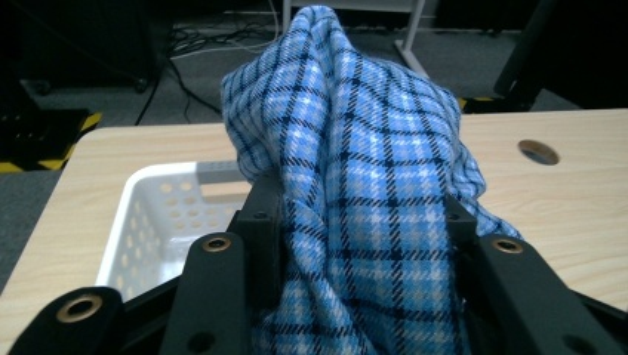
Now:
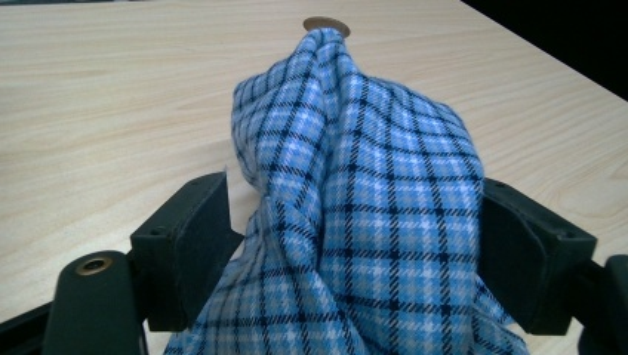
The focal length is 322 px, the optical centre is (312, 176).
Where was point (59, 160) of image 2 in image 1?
hidden
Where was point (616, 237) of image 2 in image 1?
out of view
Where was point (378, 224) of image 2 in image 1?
moved
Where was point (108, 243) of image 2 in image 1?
hidden
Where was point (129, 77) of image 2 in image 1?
hidden
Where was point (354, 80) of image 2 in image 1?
moved
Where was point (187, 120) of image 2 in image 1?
hidden
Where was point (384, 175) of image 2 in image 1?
moved
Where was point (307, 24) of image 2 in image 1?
[522, 147]
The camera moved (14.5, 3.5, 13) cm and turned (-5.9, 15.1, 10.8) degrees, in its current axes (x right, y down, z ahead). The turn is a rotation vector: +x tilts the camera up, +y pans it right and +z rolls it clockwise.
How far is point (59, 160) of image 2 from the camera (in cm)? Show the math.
Same point in image 1: hidden, so can't triangulate
Estimated depth: about 17.3 cm
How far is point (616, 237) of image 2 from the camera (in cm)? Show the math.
Same point in image 1: out of view, so can't triangulate
Estimated depth: about 20.5 cm
